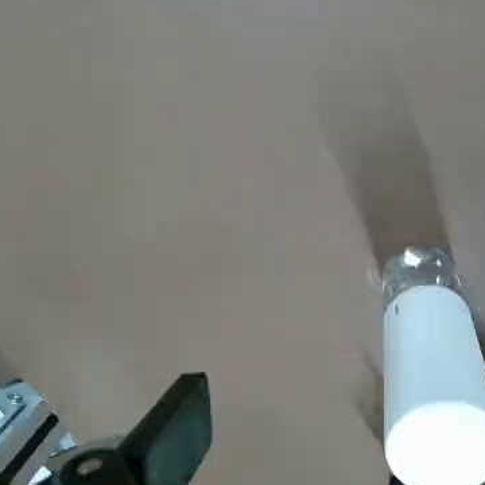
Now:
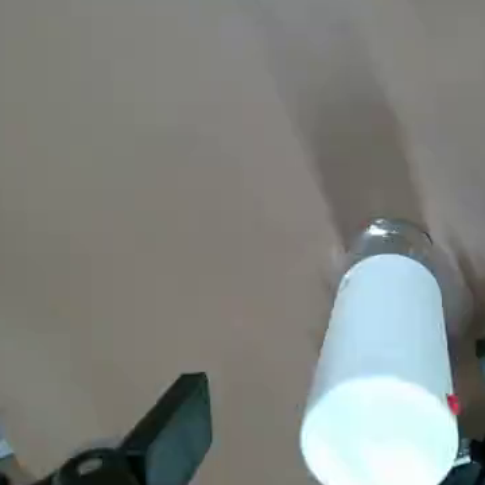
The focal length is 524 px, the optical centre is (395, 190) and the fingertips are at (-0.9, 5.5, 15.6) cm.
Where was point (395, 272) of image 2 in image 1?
[438, 303]
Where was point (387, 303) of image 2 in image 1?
[438, 333]
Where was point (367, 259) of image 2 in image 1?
[410, 289]
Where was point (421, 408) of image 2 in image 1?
[477, 424]
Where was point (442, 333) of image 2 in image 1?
[480, 356]
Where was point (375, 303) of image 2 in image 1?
[428, 333]
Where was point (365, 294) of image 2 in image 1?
[418, 324]
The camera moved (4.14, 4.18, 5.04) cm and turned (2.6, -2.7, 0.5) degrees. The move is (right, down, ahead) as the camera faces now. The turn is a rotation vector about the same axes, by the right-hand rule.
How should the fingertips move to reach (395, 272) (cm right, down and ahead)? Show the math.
In image 1: (438, 303)
Lens distortion: small
With the camera's turn undone = (438, 303) rotated by (-2.6, 2.7, -0.5) degrees = (465, 328)
Shift in x = 465 − 395 = 70 px
Pixels from centre = 465 − 395 = 70 px
Depth = (focal length × move right − pixels from centre × move ahead) / shift = (524 × 4.14 − 70 × 5.04) / 70 = (2169.36 − 352.8) / 70 = 1816.56 / 70 = 26.0 cm
Right of the camera = (x − centre x) × depth / focal length = (395 − 395) × 26.0 / 524 = 0.0 cm
Down from the camera = (y − centre y) × depth / focal length = (272 − 190) × 26.0 / 524 = 4.1 cm
From the fingertips = (right, down, depth) − fingertips = (0.0, 4.1, 26.0) − (-0.9, 5.5, 15.6) = (0.9, -1.4, 10.4) cm
Would closing now pinch that exact spot? no
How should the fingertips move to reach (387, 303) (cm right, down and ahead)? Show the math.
In image 1: (438, 333)
Lens distortion: small
With the camera's turn undone = (438, 333) rotated by (-2.6, 2.7, -0.5) degrees = (465, 359)
Shift in x = 465 − 387 = 78 px
Pixels from centre = 465 − 395 = 70 px
Depth = (focal length × move right − pixels from centre × move ahead) / shift = (524 × 4.14 − 70 × 5.04) / 78 = (2169.36 − 352.8) / 78 = 1816.56 / 78 = 23.3 cm
Right of the camera = (x − centre x) × depth / focal length = (387 − 395) × 23.3 / 524 = -0.4 cm
Down from the camera = (y − centre y) × depth / focal length = (303 − 190) × 23.3 / 524 = 5.0 cm
From the fingertips = (right, down, depth) − fingertips = (-0.4, 5.0, 23.3) − (-0.9, 5.5, 15.6) = (0.5, -0.5, 7.7) cm
Would closing now pinch that exact spot? no
